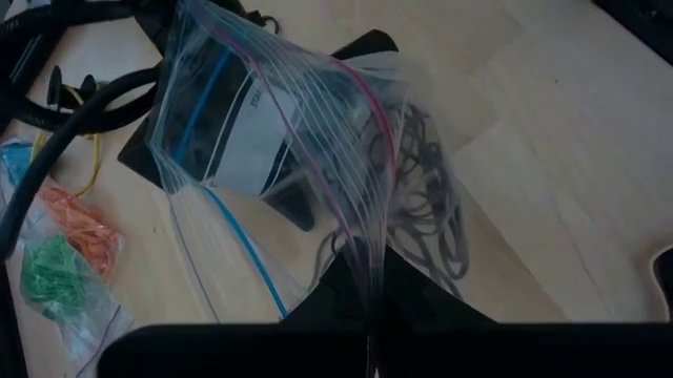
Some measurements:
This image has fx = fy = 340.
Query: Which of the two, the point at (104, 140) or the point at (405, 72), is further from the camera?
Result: The point at (104, 140).
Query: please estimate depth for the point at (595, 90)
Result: Around 18.8 centimeters.
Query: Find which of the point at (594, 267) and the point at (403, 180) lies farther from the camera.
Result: The point at (403, 180).
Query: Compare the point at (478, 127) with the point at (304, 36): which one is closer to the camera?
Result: The point at (478, 127).
